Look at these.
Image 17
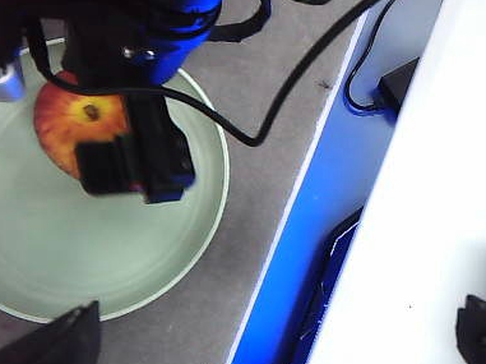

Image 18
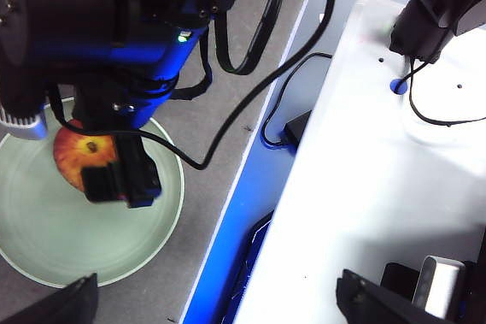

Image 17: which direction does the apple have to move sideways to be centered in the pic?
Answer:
Right
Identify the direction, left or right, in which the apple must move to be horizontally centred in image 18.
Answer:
Right
